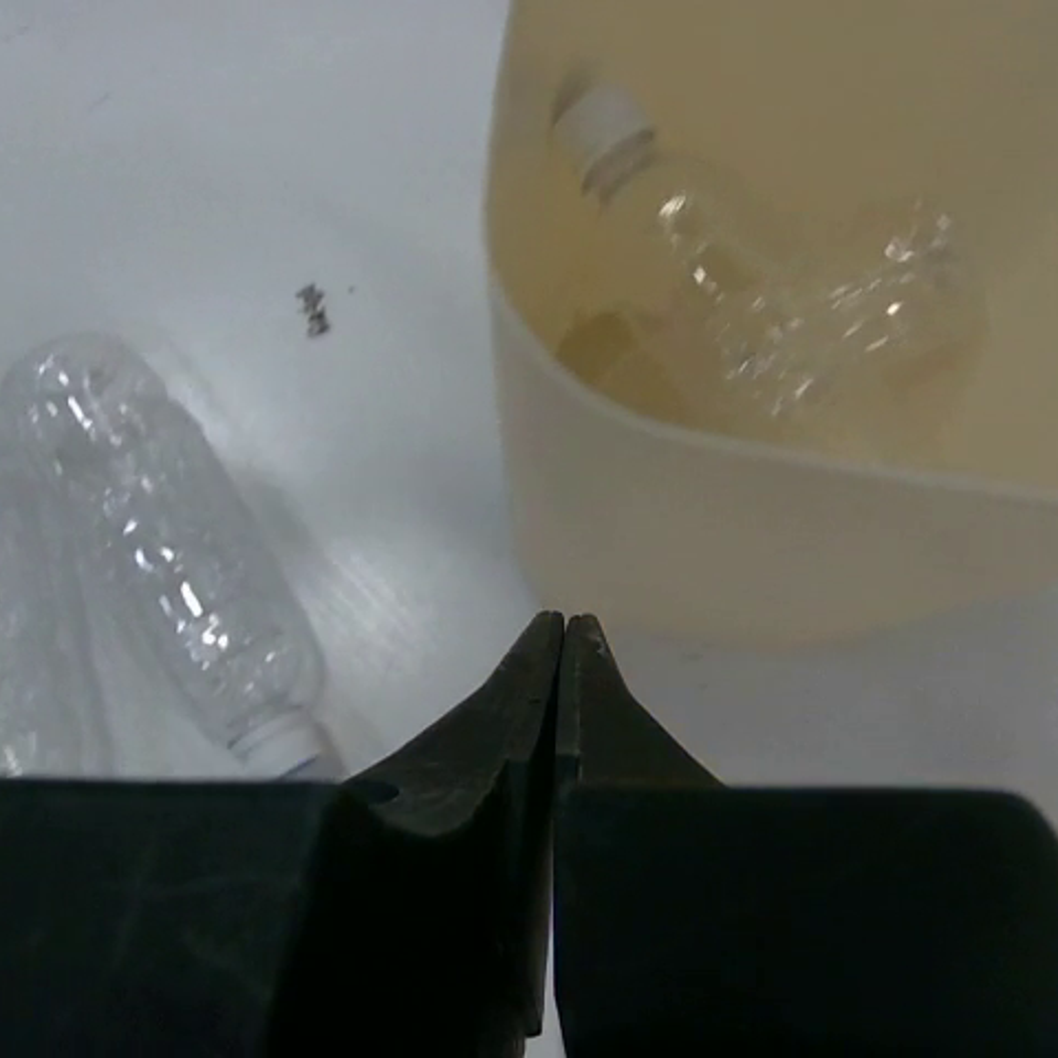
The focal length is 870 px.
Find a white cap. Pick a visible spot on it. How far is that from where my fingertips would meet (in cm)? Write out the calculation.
Where the fingertips would meet: pixel (565, 634), depth ≈ 14.9 cm
White cap: pixel (596, 122), depth ≈ 29.6 cm
Forward = object depth - fingertip depth = 29.6 - 14.9 = 14.7 cm
Right of the fingertips ≈ 0.5 cm
Down from the fingertips ≈ -15.7 cm
Distance = sqrt(forward^2 + right^2 + down^2) = sqrt(14.7^2 + 0.5^2 + (-15.7)^2) = 21.5 cm
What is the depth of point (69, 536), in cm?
39.9
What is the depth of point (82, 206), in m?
0.447
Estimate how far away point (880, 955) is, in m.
0.030
